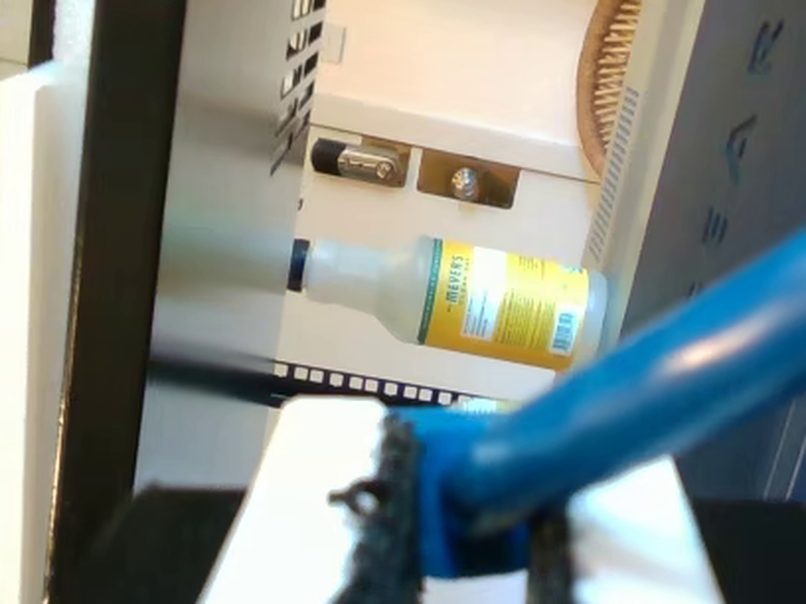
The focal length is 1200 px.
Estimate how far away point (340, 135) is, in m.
2.576
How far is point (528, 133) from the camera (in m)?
2.590
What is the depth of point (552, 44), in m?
2.539
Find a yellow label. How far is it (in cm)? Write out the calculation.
Location: (510, 306)
Edge pixels: (428, 291), (581, 320)
Size in pixels = sqrt((581 - 428)^2 + (320 - 291)^2) = 156 px
True size: about 9.6 cm
Distance = focal length * true size / size in pixels = 1200 * 9.6 / 156 = 73.8 cm
